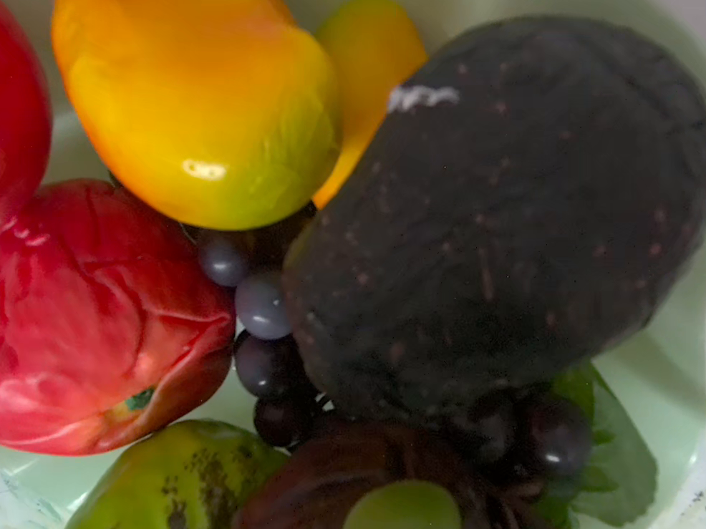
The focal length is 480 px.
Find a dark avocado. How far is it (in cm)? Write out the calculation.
Pixel: (504, 239)
Edges: (370, 144), (645, 323)
Apparent size = sqrt((645 - 370)^2 + (323 - 144)^2) = 328 px
Real size: about 4.8 cm
Depth = focal length * real size / apparent size = 480 * 4.8 / 328 = 7.0 cm
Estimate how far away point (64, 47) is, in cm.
9.3
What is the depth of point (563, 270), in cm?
6.6
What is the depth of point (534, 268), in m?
0.066
